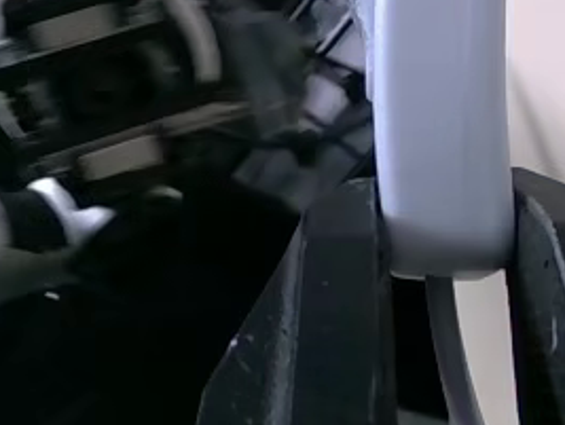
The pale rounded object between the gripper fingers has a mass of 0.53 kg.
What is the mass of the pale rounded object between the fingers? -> Its mass is 0.53 kg.
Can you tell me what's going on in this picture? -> A smooth, pale, rounded object sits between two dark gripper fingers, with a dim, blurry, cluttered area behind them on the left.
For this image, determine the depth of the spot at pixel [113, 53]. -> approx. 22.2 cm
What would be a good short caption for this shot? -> Pale rounded object between dark gripper fingers
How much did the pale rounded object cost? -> Can't tell from the photo.
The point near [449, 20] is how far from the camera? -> approx. 8.8 cm
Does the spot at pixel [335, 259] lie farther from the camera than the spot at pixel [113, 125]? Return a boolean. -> false
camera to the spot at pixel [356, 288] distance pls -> approx. 7.1 cm
